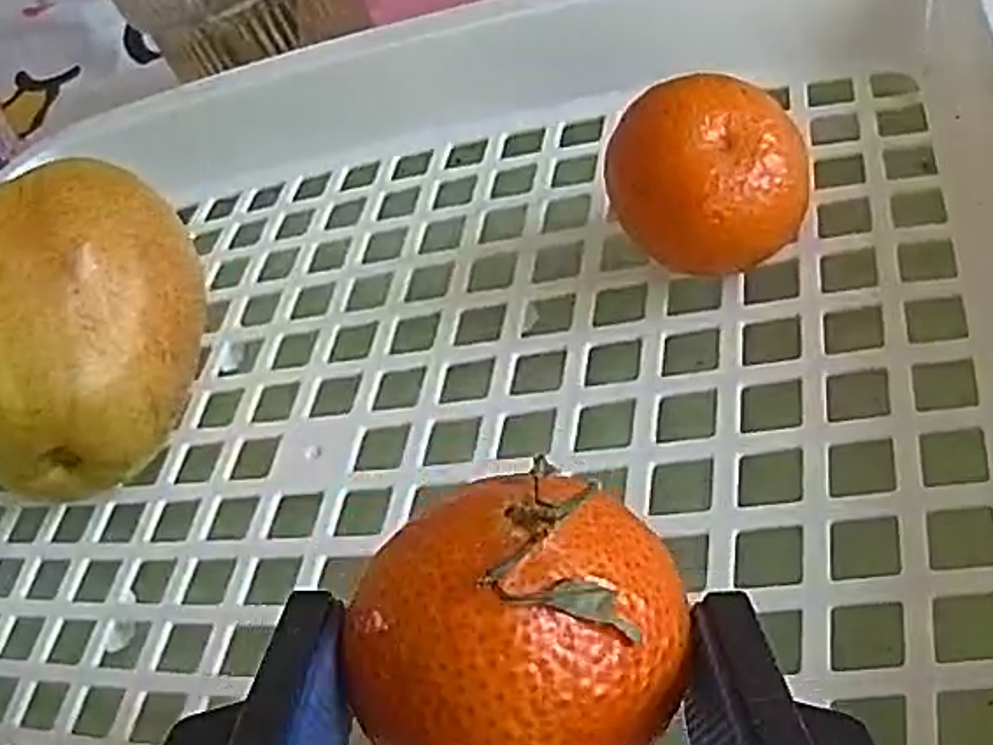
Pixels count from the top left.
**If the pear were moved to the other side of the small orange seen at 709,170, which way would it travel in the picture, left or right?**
right

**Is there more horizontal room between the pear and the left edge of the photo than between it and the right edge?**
no

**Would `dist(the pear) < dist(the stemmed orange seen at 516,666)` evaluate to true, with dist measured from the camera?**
no

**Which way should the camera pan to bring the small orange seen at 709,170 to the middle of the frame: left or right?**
right

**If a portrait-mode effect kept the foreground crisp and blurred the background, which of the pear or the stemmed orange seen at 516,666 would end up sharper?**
the stemmed orange

